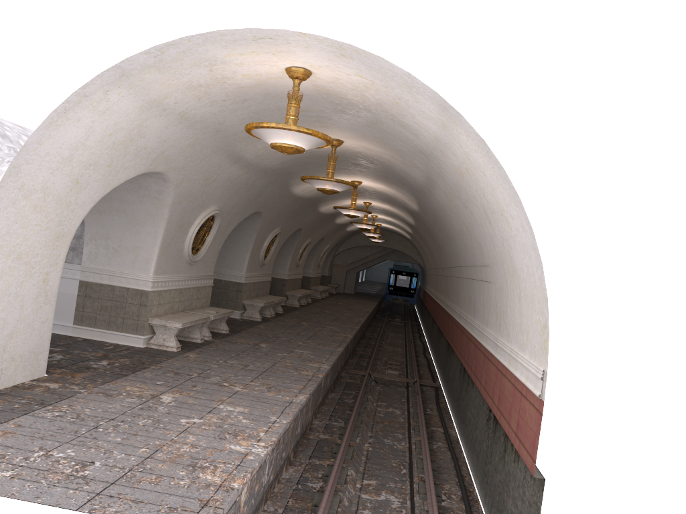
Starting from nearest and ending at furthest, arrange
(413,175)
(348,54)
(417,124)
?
(348,54) < (417,124) < (413,175)

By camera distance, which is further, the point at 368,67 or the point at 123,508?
the point at 368,67

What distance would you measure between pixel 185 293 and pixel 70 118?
6.14m

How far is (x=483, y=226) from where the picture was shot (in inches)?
312

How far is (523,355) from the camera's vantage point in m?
6.22

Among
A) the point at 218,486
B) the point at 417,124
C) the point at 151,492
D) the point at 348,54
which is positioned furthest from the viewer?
the point at 417,124

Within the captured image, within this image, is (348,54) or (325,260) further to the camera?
(325,260)

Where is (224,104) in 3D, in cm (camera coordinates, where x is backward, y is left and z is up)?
(-774, 155, 199)

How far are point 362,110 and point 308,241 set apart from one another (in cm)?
1572

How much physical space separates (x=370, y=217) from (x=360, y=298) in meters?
8.14

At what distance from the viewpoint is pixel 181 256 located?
11273 mm

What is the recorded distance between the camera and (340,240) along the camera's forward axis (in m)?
32.2

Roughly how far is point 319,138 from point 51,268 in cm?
364

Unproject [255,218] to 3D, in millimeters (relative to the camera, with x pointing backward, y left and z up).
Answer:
(-15365, 2261, 996)

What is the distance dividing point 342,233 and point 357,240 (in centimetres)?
460

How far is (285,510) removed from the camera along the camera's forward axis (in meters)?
6.89

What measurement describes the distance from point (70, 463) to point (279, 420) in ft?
8.41

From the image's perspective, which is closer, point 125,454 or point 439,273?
point 125,454

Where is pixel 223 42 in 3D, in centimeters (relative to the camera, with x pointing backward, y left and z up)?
(-591, 119, 213)

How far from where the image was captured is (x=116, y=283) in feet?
33.4

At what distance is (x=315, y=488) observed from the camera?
302 inches

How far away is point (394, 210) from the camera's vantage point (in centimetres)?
2010

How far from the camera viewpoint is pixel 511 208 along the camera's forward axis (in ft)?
19.1
